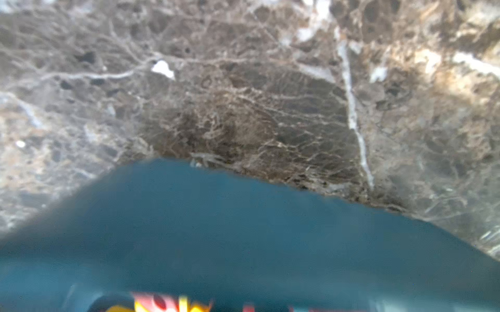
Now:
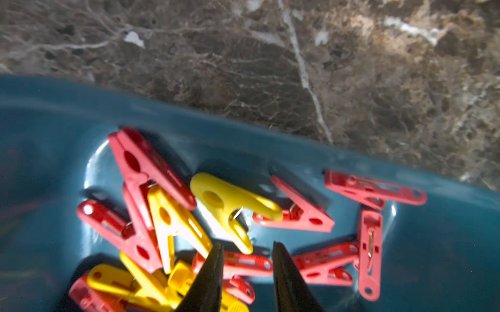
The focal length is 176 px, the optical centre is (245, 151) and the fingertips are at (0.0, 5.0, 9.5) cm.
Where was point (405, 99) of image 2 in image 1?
[461, 144]
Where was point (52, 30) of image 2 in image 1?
[69, 57]
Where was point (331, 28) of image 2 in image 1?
[391, 64]
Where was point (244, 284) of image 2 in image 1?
out of view
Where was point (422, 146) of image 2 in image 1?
[470, 192]
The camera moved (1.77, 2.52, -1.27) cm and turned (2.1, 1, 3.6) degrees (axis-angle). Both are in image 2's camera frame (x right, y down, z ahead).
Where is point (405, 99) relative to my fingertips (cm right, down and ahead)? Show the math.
Match in image 1: (461, 144)
Lens distortion: small
Corrected for the turn = (461, 144) rotated by (-2.1, -1, -3.6) degrees = (452, 137)
Parallax in x = 452 − 405 = 47 px
Pixels from centre = 452 − 245 = 207 px
Depth = (focal length × move right − pixels from centre × move ahead) ÷ parallax = (176 × 1.77 − 207 × (-1.27)) ÷ 47 = (311.52 − (-262.89)) ÷ 47 = 574.41 ÷ 47 = 12.2 cm
Right of the camera ≈ 11.1 cm
Down from the camera ≈ -3.4 cm
From the fingertips = (right, down, depth) − fingertips = (11.1, -3.4, 12.2) − (0.0, 5.0, 9.5) = (11.1, -8.4, 2.7) cm
Would closing now pinch that exact spot? no
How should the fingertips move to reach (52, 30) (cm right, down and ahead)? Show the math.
Match in image 1: (69, 57)
Lens distortion: small
Corrected for the turn = (69, 57) rotated by (-2.1, -1, -3.6) degrees = (61, 75)
Parallax in y = 75 − 30 = 45 px
Pixels from centre = 75 − 151 = -76 px
Depth = (focal length × move down − pixels from centre × move ahead) ÷ parallax = (176 × 2.52 − (-76) × (-1.27)) ÷ 45 = (443.52 − 96.52) ÷ 45 = 347 ÷ 45 = 7.7 cm
Right of the camera ≈ -8.6 cm
Down from the camera ≈ -5.0 cm
From the fingertips = (right, down, depth) − fingertips = (-8.6, -5.0, 7.7) − (0.0, 5.0, 9.5) = (-8.6, -10.0, -1.8) cm
Would closing now pinch that exact spot? no
